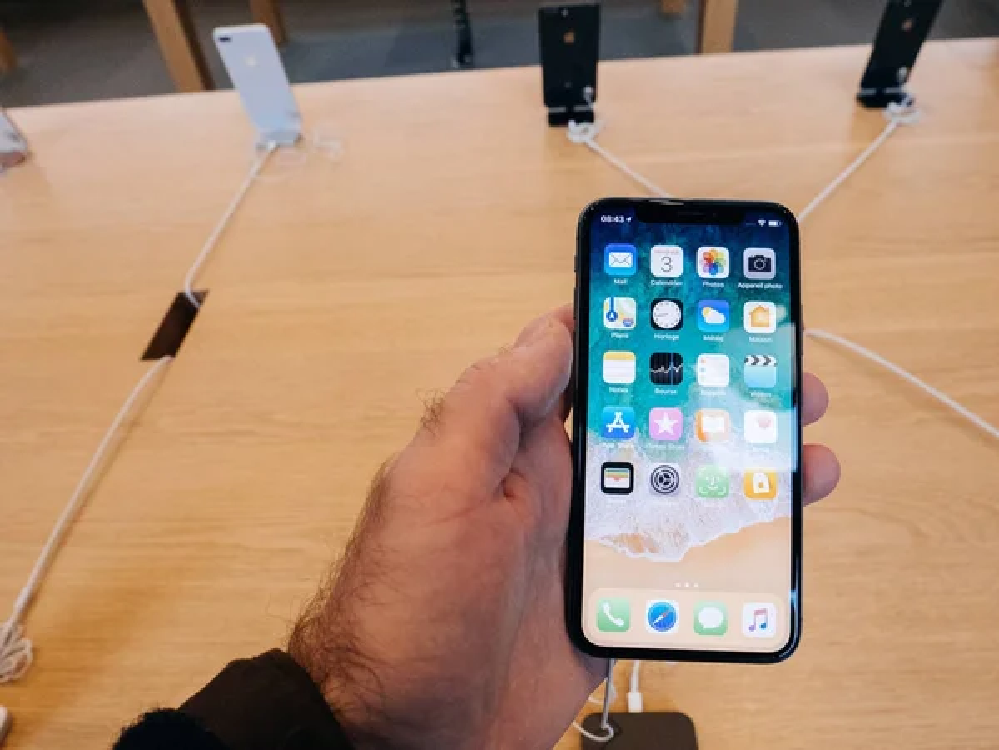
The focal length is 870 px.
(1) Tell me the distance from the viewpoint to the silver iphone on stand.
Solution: 40.5 inches
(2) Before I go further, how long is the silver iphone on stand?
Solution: 6.0 inches
